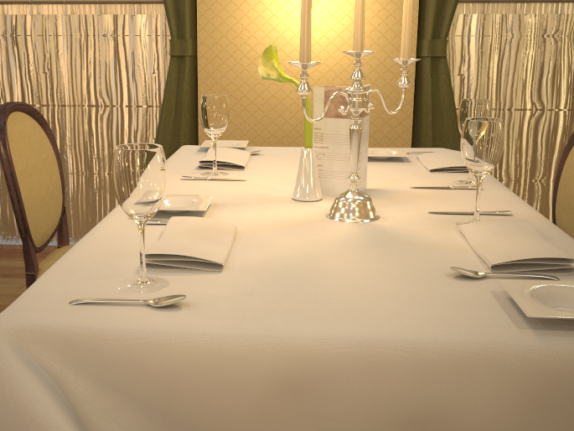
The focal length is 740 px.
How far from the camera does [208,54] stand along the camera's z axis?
3699mm

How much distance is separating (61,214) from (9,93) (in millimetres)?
1807

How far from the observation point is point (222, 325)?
3.43 feet

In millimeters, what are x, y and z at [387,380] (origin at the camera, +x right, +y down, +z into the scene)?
(135, 222, 1018)

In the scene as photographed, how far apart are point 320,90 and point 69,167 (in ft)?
8.30

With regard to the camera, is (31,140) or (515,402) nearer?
(515,402)

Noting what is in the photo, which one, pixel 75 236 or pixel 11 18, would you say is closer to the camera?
pixel 11 18

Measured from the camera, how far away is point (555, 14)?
3.80 metres

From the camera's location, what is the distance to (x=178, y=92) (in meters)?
3.79

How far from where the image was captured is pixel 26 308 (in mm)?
1081

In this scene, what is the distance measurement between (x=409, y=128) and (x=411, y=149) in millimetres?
1140

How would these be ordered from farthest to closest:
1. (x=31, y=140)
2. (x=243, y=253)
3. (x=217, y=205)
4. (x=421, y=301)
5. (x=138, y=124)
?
1. (x=138, y=124)
2. (x=31, y=140)
3. (x=217, y=205)
4. (x=243, y=253)
5. (x=421, y=301)

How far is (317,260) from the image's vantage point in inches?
53.3

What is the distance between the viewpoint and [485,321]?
1.08 metres

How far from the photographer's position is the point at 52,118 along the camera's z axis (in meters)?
3.98

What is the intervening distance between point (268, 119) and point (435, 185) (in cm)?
185

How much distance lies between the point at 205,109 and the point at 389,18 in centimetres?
185

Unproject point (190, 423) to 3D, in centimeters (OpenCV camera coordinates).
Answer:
(-14, 29, 105)

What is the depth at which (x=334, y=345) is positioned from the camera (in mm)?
1021

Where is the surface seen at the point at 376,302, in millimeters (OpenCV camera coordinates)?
(137, 133, 1150)

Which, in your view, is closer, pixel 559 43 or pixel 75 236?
pixel 559 43

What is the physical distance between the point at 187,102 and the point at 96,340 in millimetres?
2865

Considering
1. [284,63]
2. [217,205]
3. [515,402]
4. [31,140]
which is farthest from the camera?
[284,63]
